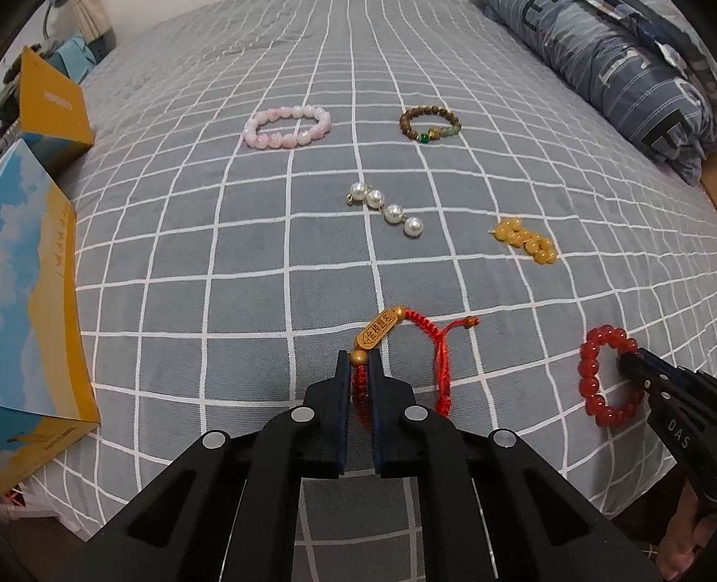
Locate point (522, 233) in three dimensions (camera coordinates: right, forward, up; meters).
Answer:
(0.118, 0.179, 0.041)

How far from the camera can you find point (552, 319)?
0.504 ft

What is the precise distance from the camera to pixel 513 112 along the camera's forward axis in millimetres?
263

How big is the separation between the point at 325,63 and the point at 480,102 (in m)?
0.22

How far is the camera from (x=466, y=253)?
0.553 ft

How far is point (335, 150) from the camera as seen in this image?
20.1cm

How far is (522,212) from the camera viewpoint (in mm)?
189

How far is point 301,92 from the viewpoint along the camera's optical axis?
0.25 m

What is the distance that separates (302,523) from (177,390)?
9.5 centimetres

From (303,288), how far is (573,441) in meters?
0.19

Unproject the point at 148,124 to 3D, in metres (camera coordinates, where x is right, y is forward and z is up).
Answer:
(-0.264, 0.239, 0.211)

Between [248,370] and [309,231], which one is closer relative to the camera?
[248,370]

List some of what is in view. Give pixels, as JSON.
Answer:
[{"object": "red woven cord bracelet", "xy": [441, 359]}]

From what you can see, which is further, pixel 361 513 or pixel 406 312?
pixel 406 312

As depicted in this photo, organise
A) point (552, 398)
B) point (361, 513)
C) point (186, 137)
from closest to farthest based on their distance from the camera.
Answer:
point (361, 513) → point (552, 398) → point (186, 137)

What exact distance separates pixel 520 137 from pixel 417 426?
1.000 feet

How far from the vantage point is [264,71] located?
296 millimetres

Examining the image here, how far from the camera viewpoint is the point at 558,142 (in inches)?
9.56
